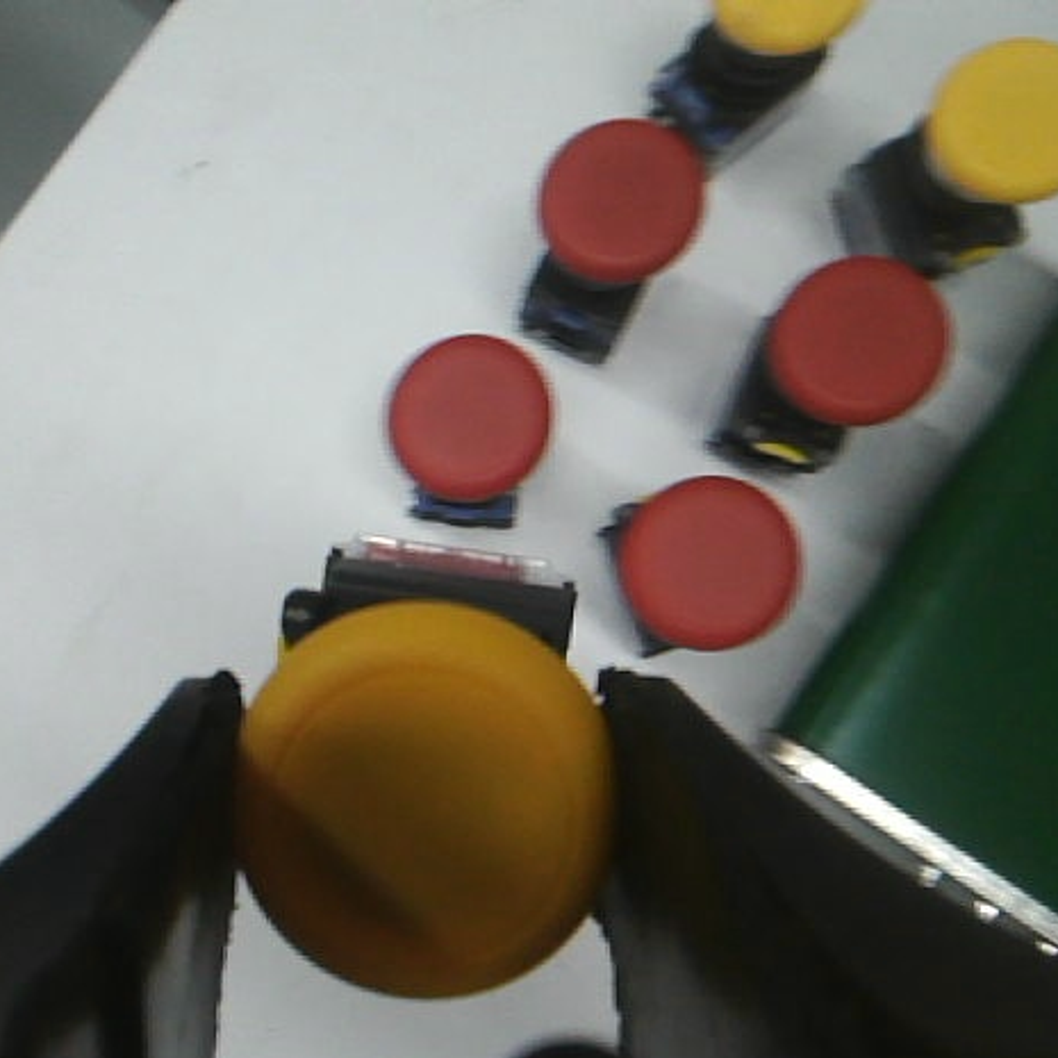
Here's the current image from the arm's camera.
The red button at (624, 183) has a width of 36 millimeters.
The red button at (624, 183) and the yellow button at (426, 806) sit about 182 millimeters from each other.
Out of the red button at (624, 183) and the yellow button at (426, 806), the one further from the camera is the red button.
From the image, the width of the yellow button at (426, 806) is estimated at 37 millimeters.
